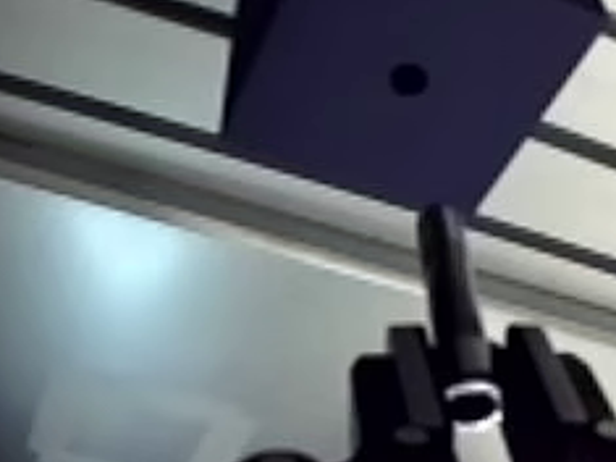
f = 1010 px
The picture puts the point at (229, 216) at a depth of 374 mm.
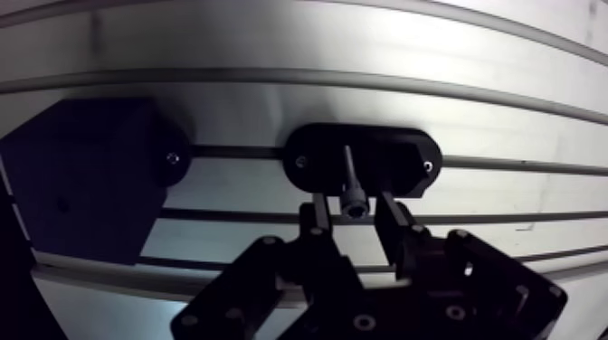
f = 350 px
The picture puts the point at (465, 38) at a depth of 184 mm.
